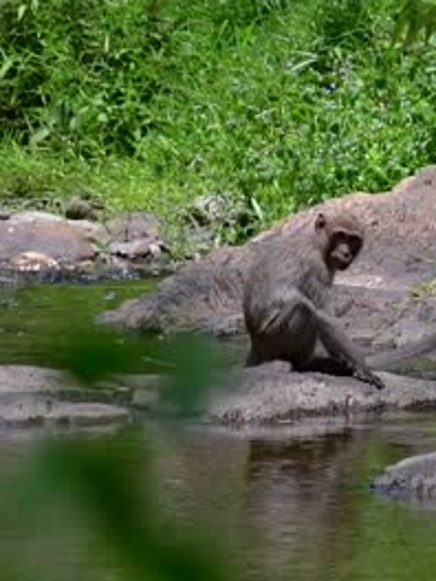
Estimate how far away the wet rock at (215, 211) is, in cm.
3035.9
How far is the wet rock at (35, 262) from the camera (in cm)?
2868.7
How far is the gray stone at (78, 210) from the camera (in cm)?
3114.1
